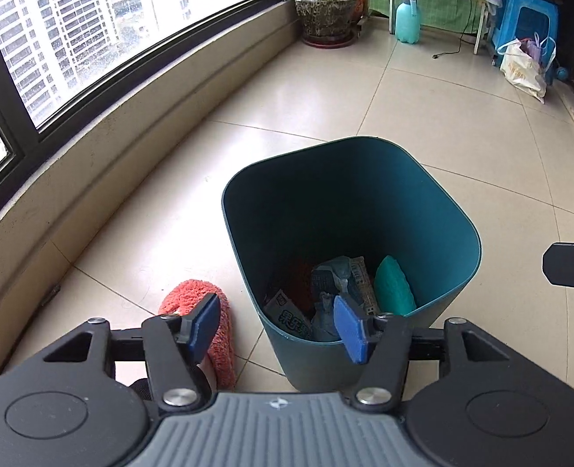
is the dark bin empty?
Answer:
No, there's stuff in it
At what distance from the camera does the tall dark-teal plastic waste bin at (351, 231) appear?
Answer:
~19.8 in
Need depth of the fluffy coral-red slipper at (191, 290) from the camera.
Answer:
~21.0 in
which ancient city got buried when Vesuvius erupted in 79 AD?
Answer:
Pompeii was buried by the eruption, along with nearby Herculaneum.
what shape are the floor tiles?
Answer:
Rectangular, with straight edges
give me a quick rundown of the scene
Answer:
A dark green bin with a few wrappers and packets in it sits on a pale tiled floor, with black gripper fingers in front of it. There's a fluffy coral-red item to the left, and a window looking out on tall buildings. A plant pot, a bottle and a blue stool with a bag hanging on it are in the background.
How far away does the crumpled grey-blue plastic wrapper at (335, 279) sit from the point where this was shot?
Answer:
~17.7 in
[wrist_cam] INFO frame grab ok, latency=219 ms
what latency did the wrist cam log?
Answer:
The wrist cam logged a latency of 219 ms.
